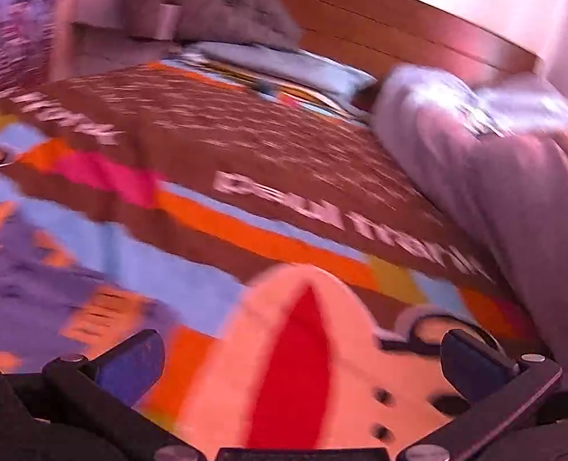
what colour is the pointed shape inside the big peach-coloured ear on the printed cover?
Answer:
it's red.
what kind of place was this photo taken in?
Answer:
it looks like a bedroom, with the camera looking across a bed.
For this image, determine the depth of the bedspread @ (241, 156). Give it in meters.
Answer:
About 0.712 m
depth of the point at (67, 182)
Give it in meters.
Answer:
About 0.450 m
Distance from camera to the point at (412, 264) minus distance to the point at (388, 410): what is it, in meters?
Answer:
About 0.237 m
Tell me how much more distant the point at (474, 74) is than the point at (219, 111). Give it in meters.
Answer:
About 0.798 m
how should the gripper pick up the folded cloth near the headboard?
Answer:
pinch a loose edge and lift gently
